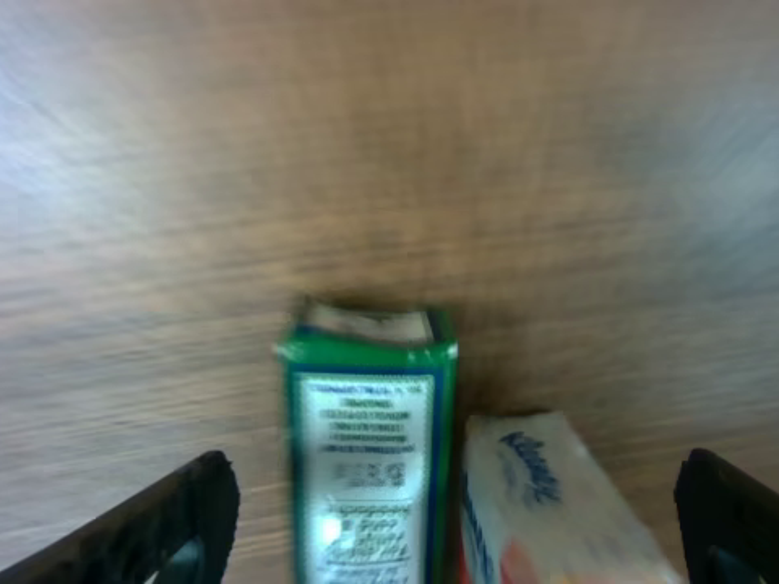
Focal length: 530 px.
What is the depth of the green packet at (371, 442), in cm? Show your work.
Real size ~ 2.9 cm
Opposite edges: (291, 442), (450, 442)
Size in pixels = 450 - 291 = 159 px
Distance from the camera = focal length * real size / size in pixels = 530 * 2.9 / 159 = 9.7 cm
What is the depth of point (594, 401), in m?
0.127
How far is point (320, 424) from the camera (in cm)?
9.3
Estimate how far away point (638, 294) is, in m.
0.121
